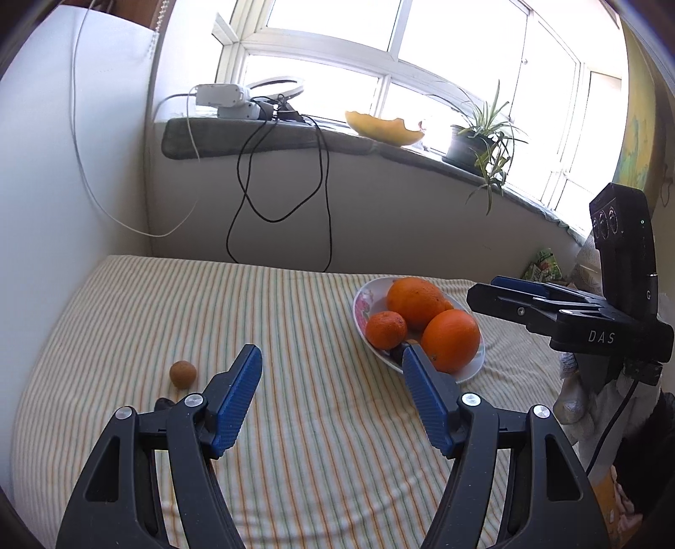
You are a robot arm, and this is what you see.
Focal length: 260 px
How far would I have to move to get from the spot at (275, 285) to the spot at (263, 99) in a straight line? (Unit: centimetres) A rough figure will do. Format: JSON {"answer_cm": 50}
How far into the scene is the spot at (419, 456), counting from the camera? (Unit: centimetres) A rough figure will do. Format: JSON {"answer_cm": 18}
Now determine: the spot at (275, 285) or the spot at (435, 484), which is farther from the camera? Format: JSON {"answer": "spot at (275, 285)"}
How far does the camera sit from the spot at (341, 449)? (Unit: centimetres) A rough figure will do. Format: JSON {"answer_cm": 18}
Along the viewing direction, how far away is the spot at (404, 88)? (Unit: centimetres) A rough figure will do. Format: JSON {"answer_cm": 99}
What is the distance between the camera and the spot at (263, 99)? (Unit: centimetres) A rough figure will do. Format: JSON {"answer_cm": 51}
